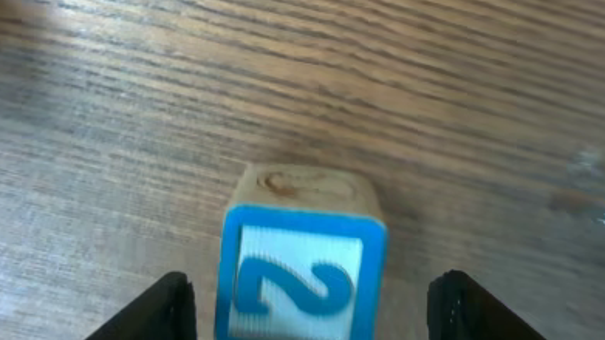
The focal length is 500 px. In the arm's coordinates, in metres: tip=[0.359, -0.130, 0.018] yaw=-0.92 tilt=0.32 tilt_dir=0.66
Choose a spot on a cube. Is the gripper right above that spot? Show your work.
Cube: pixel (304, 227)
Spot straight below the gripper: (315, 299)
Offset right in the image ≈ -0.002 m
Offset up in the image ≈ 0.015 m
Image right, in the arm's axes = (cos(yaw), sin(yaw)) = (cos(-0.92), sin(-0.92)) = (0.606, -0.796)
Image up, in the arm's axes = (-sin(yaw), cos(yaw)) = (0.796, 0.606)
Move = offset right × image right + offset up × image up = -0.002 × (0.606, -0.796) + 0.015 × (0.796, 0.606) = (0.011, 0.011) m
Target = tip + move = (0.359, -0.130) + (0.011, 0.011) = (0.370, -0.119) m
Distance to move = √(0.011² + 0.011²) = 0.016 m
Lined up (within 0.02 m)? 0.016 < 0.02, so yes
